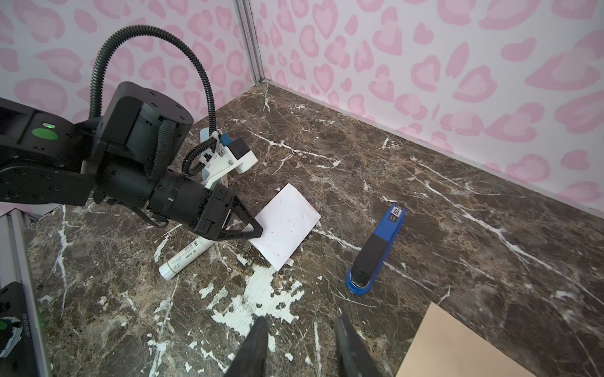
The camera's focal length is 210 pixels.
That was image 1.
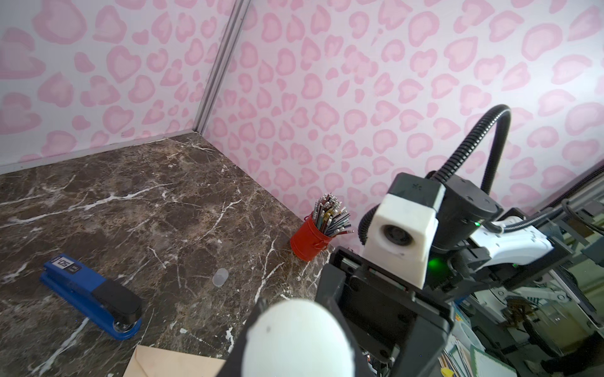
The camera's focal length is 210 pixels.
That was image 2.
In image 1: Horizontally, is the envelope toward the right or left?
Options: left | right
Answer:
right
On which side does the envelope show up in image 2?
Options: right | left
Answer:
left
